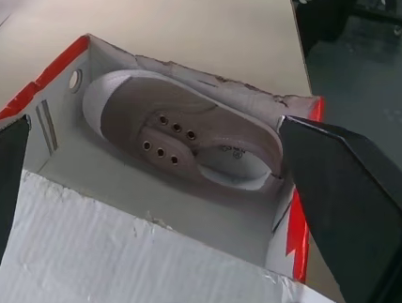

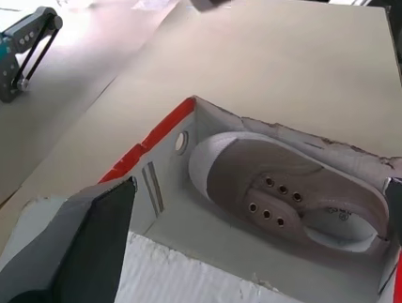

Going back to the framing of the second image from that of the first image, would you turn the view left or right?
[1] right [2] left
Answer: 2
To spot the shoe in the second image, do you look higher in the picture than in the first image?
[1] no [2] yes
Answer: 1
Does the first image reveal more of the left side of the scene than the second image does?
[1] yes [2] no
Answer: 2
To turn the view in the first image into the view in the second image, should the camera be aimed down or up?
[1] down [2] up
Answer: 2
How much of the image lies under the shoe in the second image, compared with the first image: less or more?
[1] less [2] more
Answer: 1
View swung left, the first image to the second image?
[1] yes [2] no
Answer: 1
